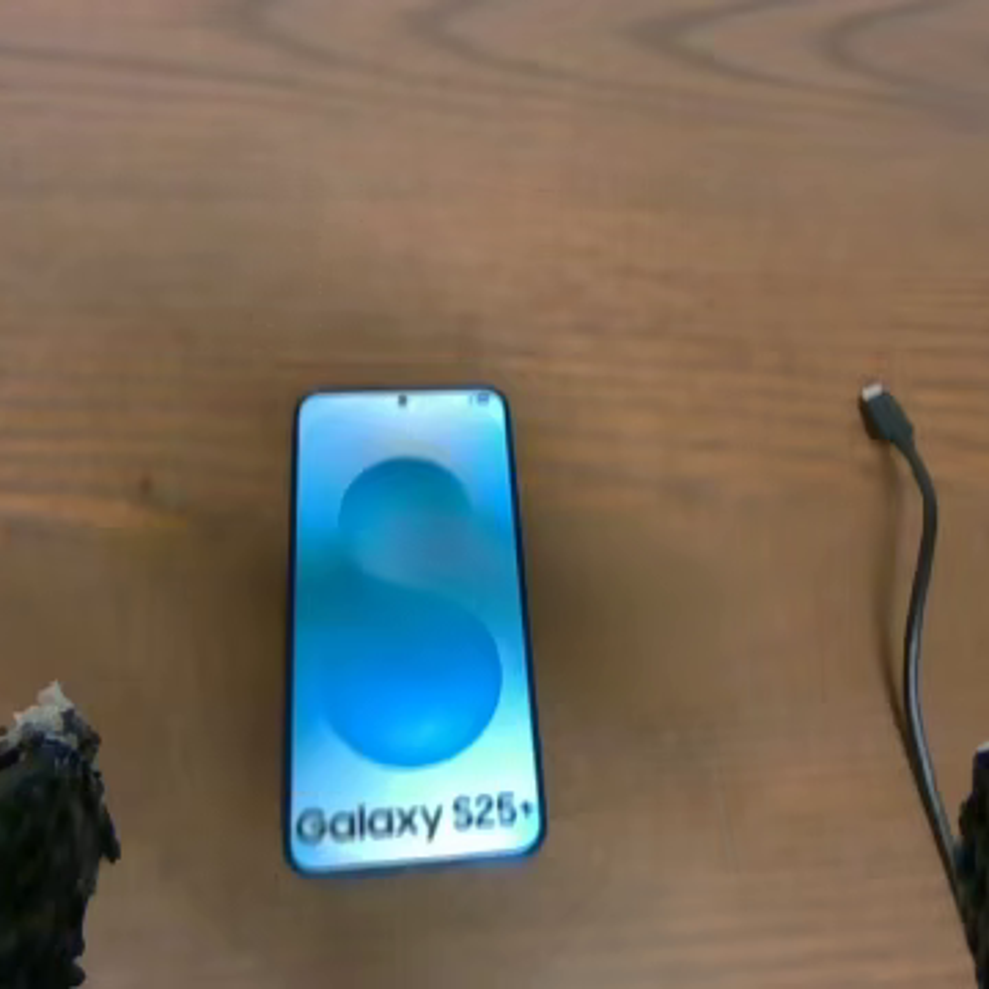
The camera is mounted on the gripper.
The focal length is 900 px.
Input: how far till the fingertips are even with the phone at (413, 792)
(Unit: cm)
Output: approximately 12.6 cm
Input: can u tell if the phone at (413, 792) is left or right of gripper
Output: left
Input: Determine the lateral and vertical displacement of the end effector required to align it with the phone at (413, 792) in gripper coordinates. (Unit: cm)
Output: left: 3.8 cm, down: 12.2 cm
